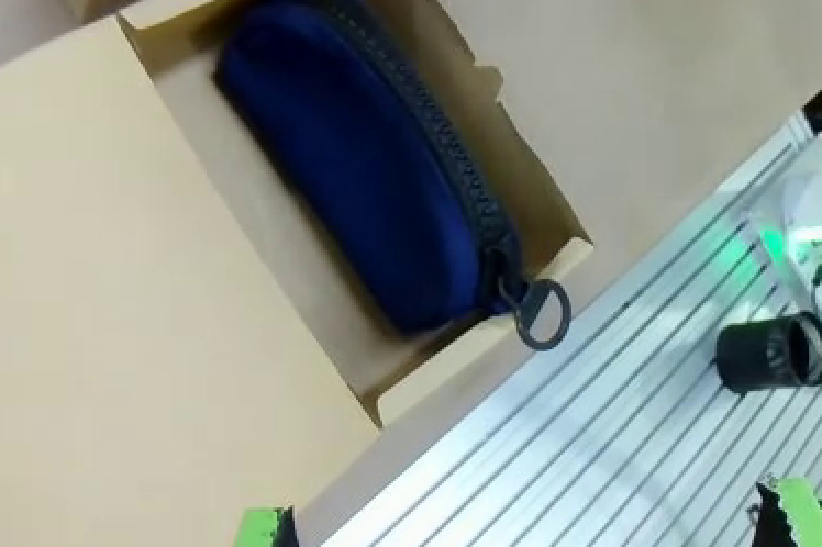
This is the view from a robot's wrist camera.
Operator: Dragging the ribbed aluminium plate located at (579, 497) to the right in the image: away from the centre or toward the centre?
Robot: away from the centre
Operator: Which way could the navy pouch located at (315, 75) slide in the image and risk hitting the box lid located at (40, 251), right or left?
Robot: left
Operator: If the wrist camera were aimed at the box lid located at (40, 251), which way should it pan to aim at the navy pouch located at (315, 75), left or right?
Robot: right
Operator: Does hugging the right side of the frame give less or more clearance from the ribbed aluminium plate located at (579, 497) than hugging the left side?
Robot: less
